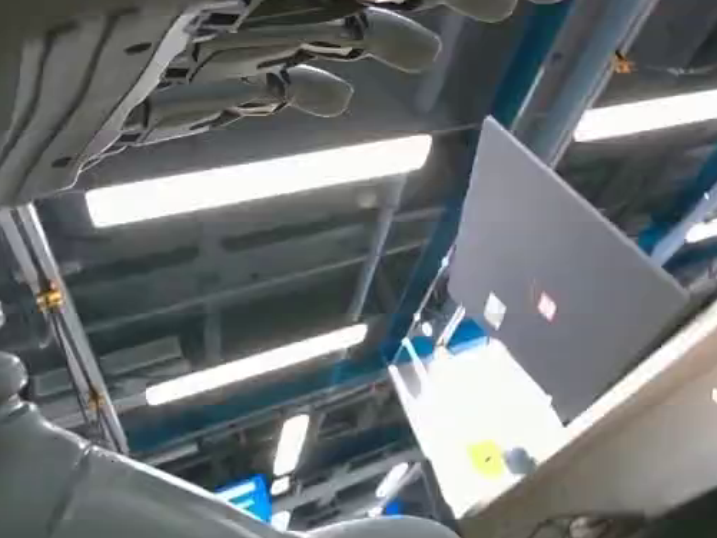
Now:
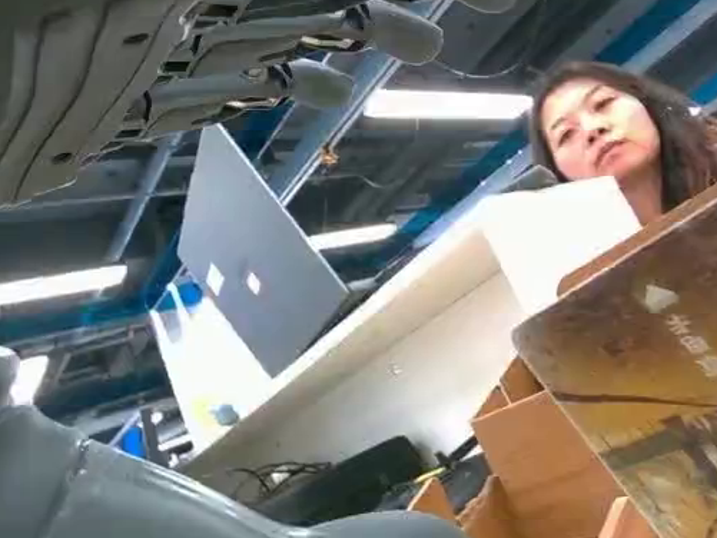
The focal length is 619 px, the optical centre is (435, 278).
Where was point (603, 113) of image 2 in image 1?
out of view
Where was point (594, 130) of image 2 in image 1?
out of view
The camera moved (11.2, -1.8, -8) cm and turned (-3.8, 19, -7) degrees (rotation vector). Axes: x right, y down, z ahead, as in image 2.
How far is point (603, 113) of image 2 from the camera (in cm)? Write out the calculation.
In image 1: out of view, so can't triangulate
Depth by eye ≈ 80.4 cm
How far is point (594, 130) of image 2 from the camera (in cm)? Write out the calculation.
In image 1: out of view, so can't triangulate
Depth by eye ≈ 80.1 cm
